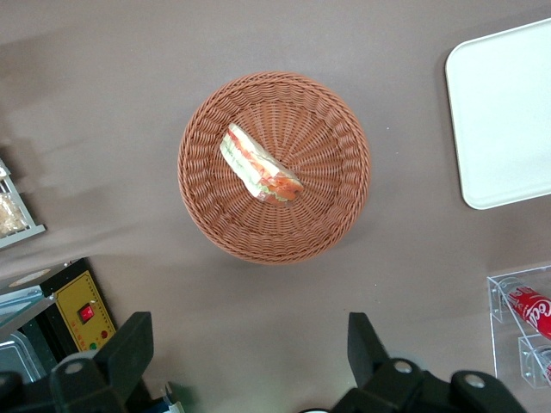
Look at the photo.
the basket located at (303, 124) observed depth: 527 mm
side offset the basket located at (303, 124): 55 mm to the right
gripper line to the basket located at (303, 124), vertical (wrist cam): 126 mm up
